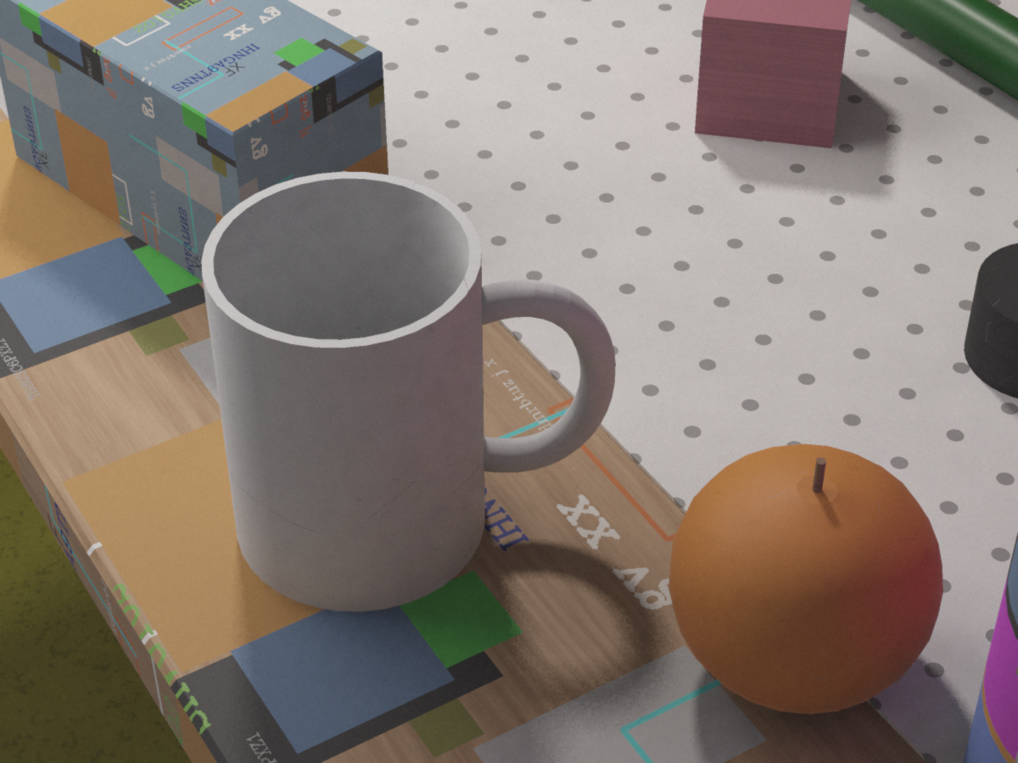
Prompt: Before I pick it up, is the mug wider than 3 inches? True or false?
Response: True

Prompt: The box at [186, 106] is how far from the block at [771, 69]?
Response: Just about 8.3 inches.

